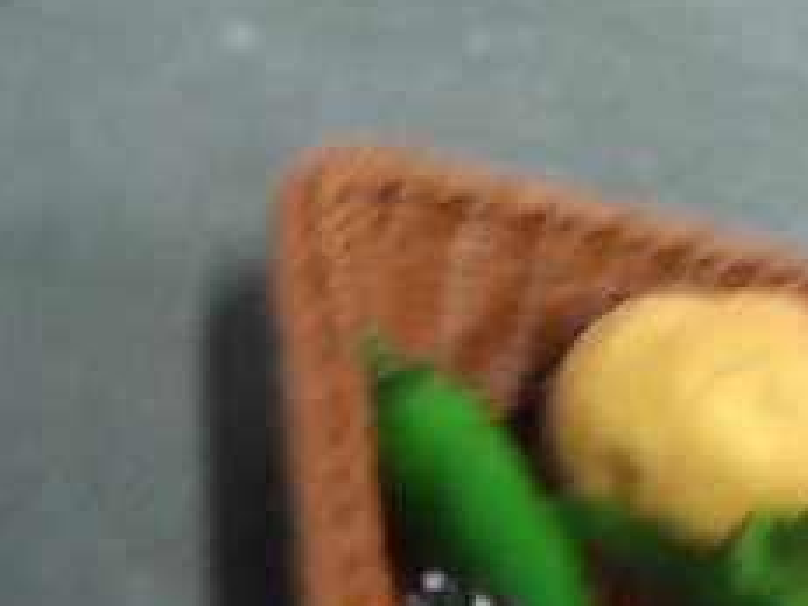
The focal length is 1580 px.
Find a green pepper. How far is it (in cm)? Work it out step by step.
Position in the image: (470, 509)
Endpoints: (435, 566), (545, 499)
Apparent span = √((545 − 435)² + (566 − 499)²) = 129 px
Real span ≈ 2.7 cm
Depth = focal length × real span / apparent span = 1580 × 2.7 / 129 = 33.1 cm
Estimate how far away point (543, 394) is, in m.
0.40
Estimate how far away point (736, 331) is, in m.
0.35
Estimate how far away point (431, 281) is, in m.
0.38
